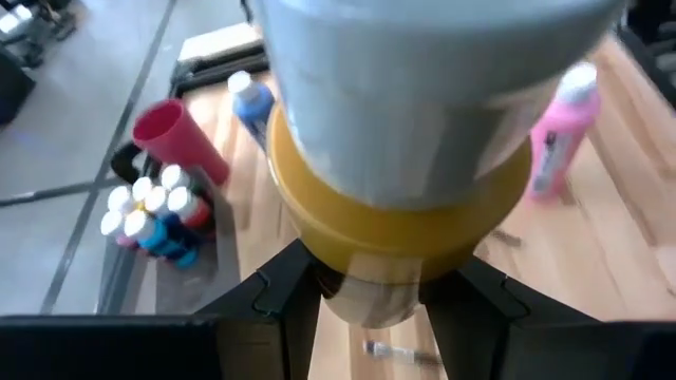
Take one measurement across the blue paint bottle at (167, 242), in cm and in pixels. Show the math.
Real span ≈ 10.4 cm
Endpoints: (125, 219), (196, 259)
Span in the image = sqrt((196 - 125)^2 + (259 - 219)^2) = 81 px
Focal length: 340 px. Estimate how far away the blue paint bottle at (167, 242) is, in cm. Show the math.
Distance from the camera = focal length * real span / span in the image = 340 * 10.4 / 81 = 43.7 cm
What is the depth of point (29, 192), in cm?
212.9
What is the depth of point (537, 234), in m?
0.37
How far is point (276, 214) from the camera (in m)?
0.47
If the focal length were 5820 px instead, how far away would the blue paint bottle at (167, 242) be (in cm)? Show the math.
Distance from the camera = focal length * real span / span in the image = 5820 * 10.4 / 81 = 747.3 cm
